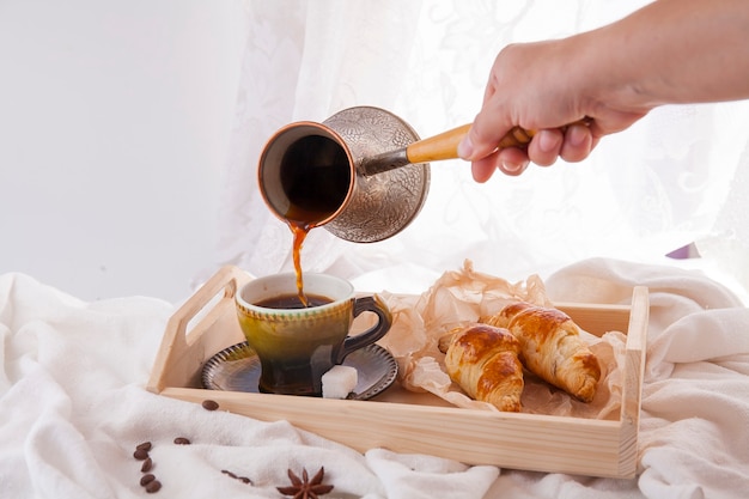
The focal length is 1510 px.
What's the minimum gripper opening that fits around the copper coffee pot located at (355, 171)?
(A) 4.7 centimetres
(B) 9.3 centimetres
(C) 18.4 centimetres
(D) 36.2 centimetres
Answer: B
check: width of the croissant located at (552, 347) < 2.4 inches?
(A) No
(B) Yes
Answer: B
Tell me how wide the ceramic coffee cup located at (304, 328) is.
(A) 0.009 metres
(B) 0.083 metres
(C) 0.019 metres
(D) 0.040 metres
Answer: B
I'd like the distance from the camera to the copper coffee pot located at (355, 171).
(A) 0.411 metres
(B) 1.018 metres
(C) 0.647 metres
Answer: B
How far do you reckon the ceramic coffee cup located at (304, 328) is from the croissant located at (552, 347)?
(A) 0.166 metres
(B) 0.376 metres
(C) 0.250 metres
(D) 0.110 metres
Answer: A
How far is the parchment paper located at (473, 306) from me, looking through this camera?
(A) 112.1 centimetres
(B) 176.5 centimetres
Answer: A
